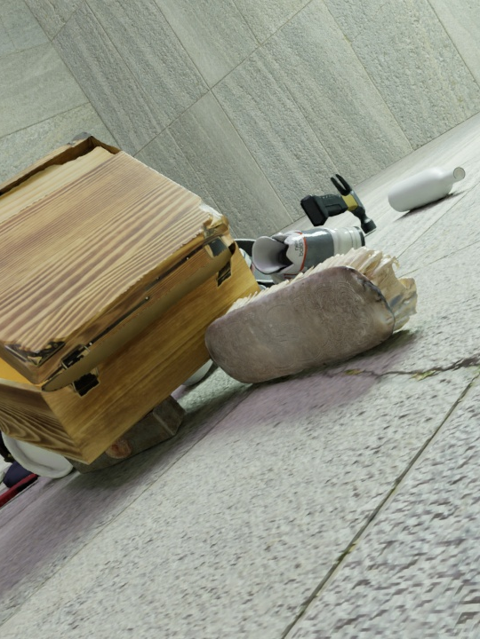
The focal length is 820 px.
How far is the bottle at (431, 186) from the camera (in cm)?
132.2
